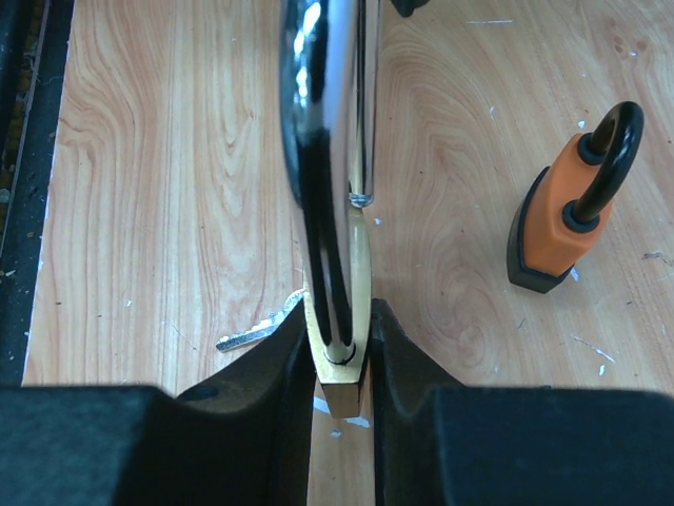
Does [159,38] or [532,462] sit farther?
[159,38]

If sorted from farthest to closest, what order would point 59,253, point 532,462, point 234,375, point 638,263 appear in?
1. point 59,253
2. point 638,263
3. point 234,375
4. point 532,462

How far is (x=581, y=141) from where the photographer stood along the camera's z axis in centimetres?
14.0

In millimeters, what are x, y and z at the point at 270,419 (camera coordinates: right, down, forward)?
(-10, 24, 66)

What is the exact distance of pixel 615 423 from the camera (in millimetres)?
31

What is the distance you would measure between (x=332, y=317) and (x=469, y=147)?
13.9cm

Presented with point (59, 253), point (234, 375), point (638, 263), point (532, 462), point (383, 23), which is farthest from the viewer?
point (383, 23)

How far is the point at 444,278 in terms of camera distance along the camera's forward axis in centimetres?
17.4

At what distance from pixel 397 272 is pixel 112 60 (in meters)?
0.177

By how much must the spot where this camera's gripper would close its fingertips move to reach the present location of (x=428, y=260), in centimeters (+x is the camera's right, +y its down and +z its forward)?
(3.3, -1.6, 2.8)

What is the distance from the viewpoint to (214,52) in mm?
225

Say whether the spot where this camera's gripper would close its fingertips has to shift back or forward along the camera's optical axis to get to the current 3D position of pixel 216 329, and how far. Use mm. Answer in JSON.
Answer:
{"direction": "forward", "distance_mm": 25}

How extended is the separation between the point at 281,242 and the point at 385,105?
0.264 feet

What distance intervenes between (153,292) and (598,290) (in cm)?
17.2

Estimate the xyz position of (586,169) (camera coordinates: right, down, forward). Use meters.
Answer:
(0.079, -0.027, 0.139)

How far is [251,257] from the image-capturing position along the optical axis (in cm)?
18.3

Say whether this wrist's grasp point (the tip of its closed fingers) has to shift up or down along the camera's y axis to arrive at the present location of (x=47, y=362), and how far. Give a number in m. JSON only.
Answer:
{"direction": "down", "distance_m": 0.022}

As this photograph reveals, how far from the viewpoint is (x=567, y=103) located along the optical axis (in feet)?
0.652

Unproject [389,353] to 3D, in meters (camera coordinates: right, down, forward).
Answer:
(0.011, 0.021, 0.094)

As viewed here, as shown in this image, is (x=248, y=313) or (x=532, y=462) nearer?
(x=532, y=462)

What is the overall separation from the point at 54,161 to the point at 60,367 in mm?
93

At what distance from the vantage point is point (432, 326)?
167 mm

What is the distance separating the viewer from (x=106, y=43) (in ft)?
0.765

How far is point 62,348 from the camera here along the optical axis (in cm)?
17.6

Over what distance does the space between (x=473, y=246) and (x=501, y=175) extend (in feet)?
0.117

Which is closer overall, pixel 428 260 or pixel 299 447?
pixel 299 447

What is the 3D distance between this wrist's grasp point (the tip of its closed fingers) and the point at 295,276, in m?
0.036
